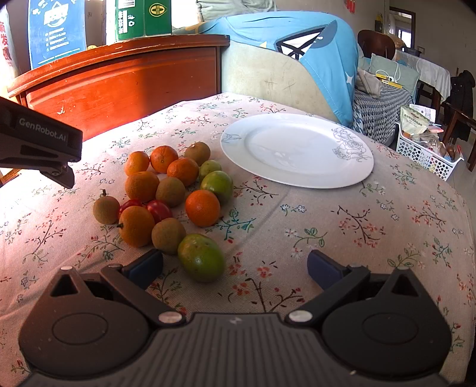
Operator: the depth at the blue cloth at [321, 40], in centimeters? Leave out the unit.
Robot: 29.7
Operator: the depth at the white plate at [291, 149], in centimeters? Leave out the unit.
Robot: 27.8
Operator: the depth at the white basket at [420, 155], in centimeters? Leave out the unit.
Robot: 83.2
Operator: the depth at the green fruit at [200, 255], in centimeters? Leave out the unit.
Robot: 13.2
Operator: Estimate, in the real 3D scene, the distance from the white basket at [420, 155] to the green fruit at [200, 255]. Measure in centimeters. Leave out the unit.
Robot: 124.0
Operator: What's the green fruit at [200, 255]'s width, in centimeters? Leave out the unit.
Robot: 2.6
